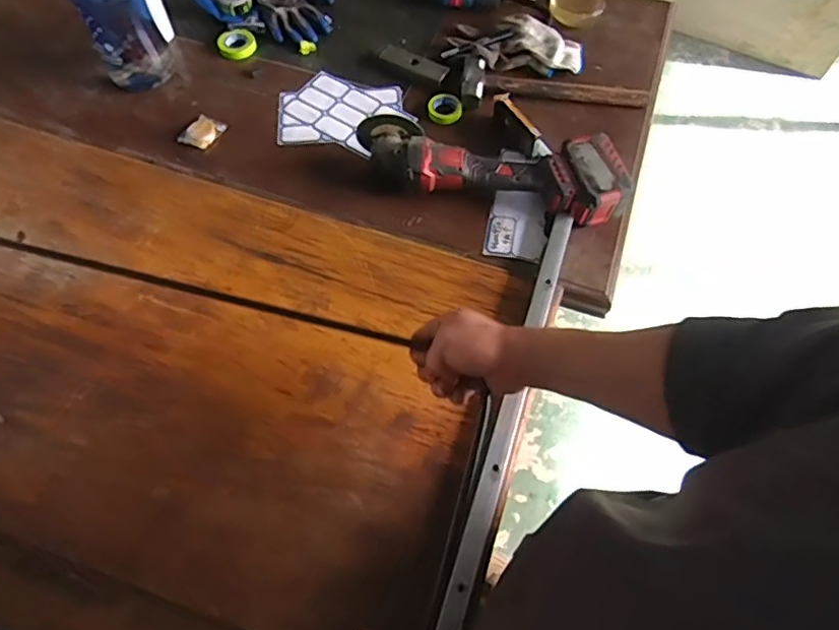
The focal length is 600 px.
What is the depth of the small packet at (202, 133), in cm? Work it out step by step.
Edges: (177, 141), (227, 127)
Real size parallel to the image plane ≈ 8.3 cm
Size in pixels = √((227 − 177)² + (141 − 127)²) = 52 px
Distance from the camera = focal length × real size ÷ size in pixels = 600 × 8.3 ÷ 52 = 95.8 cm
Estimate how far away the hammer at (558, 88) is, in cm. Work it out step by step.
Edges: (485, 82), (650, 98)
Real size parallel to the image plane ≈ 27.6 cm
Size in pixels = √((650 − 485)² + (98 − 82)²) = 166 px
Distance from the camera = focal length × real size ÷ size in pixels = 600 × 27.6 ÷ 166 = 99.8 cm
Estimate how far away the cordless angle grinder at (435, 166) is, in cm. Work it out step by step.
Edges: (372, 161), (631, 182)
Real size parallel to the image plane ≈ 38.6 cm
Size in pixels = √((631 − 372)² + (182 − 161)²) = 260 px
Distance from the camera = focal length × real size ÷ size in pixels = 600 × 38.6 ÷ 260 = 89.1 cm
